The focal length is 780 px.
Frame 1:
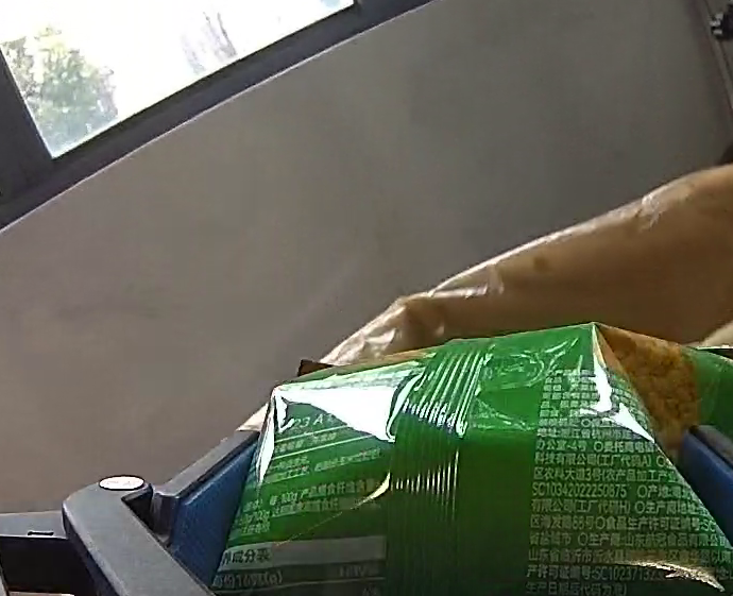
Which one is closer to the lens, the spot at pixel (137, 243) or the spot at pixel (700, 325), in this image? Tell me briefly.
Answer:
The spot at pixel (700, 325) is nearer the lens.
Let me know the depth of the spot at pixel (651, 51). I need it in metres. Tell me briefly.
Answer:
Maybe 1.47 m.
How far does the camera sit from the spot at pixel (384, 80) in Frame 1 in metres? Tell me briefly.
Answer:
Maybe 1.35 m.
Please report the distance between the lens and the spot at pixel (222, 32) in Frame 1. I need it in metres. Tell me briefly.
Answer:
Close to 1.46 m.
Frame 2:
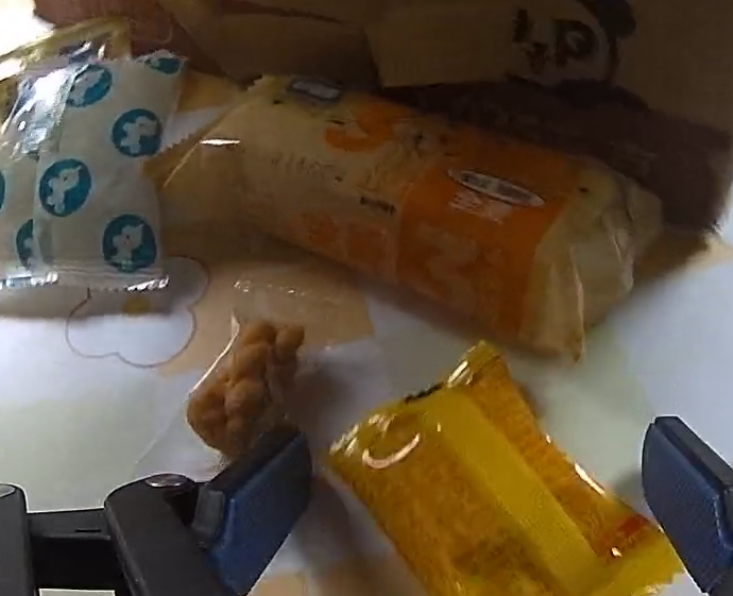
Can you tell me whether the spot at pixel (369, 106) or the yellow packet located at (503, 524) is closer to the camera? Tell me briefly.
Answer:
The yellow packet located at (503, 524) is the nearer one.
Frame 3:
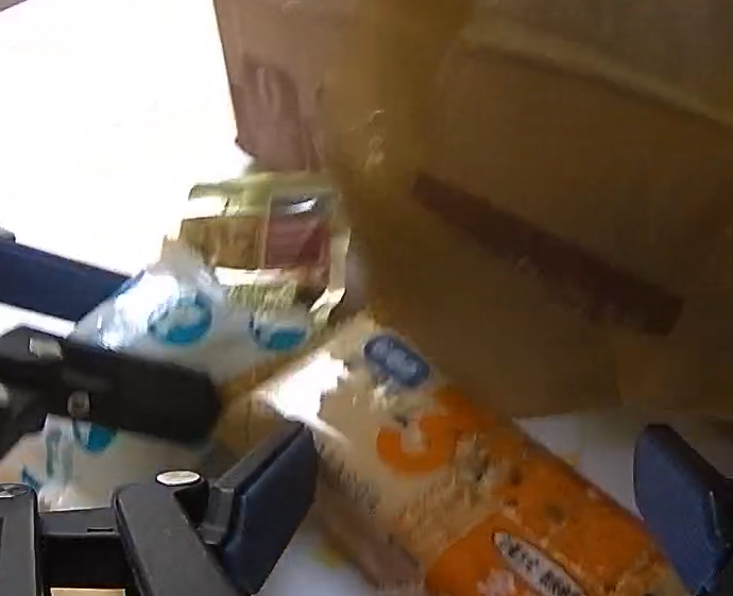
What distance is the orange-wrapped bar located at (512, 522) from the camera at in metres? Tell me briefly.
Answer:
Close to 0.12 m.
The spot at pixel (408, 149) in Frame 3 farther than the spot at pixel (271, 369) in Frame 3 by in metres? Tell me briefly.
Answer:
It's 0.05 m deeper.
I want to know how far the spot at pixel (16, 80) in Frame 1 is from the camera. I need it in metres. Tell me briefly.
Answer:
That's 1.38 m.
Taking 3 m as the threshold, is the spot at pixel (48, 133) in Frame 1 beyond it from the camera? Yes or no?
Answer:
No.
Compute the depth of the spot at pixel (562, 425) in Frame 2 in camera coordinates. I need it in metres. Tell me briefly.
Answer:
It's about 0.17 m away.
